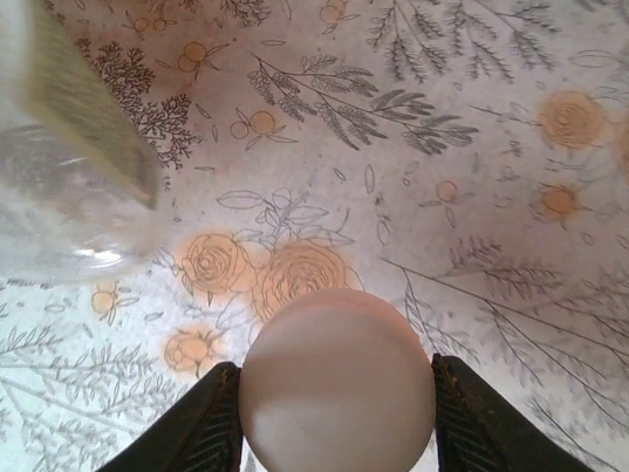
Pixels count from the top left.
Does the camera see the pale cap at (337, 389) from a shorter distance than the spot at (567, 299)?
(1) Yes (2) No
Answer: 1
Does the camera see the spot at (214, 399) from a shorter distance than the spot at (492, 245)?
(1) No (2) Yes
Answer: 2
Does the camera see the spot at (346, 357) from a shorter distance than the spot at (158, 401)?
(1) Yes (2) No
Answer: 1
